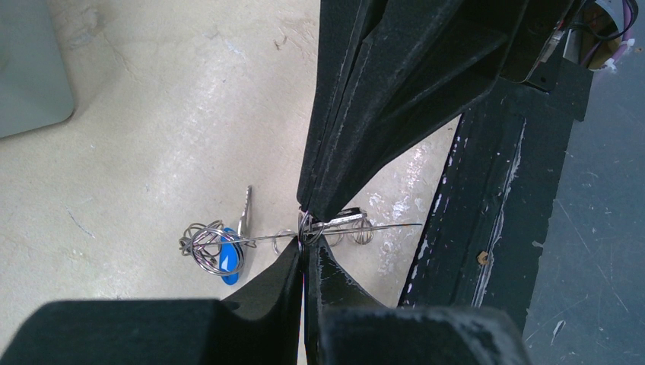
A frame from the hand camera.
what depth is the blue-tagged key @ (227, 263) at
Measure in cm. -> ~26cm.
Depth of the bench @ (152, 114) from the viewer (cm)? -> ~29cm.
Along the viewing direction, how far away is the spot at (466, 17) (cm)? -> ~10cm.
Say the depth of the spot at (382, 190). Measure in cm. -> ~30cm.
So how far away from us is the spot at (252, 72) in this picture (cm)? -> ~31cm.
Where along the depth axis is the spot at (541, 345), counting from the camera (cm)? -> ~29cm.
